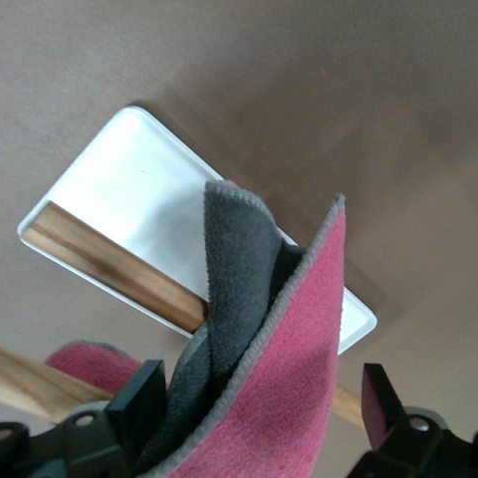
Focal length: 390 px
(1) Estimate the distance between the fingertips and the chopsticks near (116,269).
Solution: 3.1in
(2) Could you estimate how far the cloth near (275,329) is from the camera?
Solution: 5.6in
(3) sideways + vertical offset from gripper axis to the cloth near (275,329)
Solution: 0.2in right, 1.3in up
